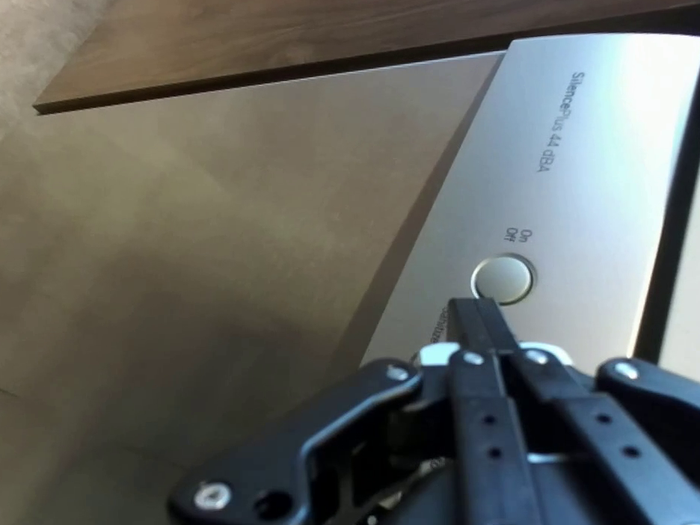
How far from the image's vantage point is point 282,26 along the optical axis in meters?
0.427

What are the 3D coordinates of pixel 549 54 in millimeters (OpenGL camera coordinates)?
(95, 99, -258)

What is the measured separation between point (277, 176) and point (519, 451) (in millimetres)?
276

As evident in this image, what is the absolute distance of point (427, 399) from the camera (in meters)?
0.121

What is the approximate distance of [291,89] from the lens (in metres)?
0.379

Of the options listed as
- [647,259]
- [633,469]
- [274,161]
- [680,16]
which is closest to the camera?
[633,469]

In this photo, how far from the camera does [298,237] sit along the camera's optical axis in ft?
0.993

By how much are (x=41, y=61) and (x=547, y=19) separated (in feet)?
2.221

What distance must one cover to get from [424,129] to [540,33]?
76mm

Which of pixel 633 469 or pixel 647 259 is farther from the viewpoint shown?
pixel 647 259

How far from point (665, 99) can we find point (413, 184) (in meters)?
0.116

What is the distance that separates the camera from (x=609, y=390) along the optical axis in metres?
0.115

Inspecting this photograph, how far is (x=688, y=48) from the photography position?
22.3cm

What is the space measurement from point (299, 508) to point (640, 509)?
0.163 ft

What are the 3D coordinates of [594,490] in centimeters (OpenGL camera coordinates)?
(3.9, -3.6, -8.5)

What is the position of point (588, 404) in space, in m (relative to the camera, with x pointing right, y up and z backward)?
(0.044, -0.026, -0.099)

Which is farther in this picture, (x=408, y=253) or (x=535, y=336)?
(x=408, y=253)

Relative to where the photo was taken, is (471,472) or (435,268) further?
(435,268)

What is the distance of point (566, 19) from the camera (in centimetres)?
27.1

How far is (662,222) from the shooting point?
0.194m

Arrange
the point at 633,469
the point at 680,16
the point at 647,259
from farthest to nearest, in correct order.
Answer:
the point at 680,16 > the point at 647,259 > the point at 633,469

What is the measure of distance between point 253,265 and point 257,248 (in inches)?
0.43

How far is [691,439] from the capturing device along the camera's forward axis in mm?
104
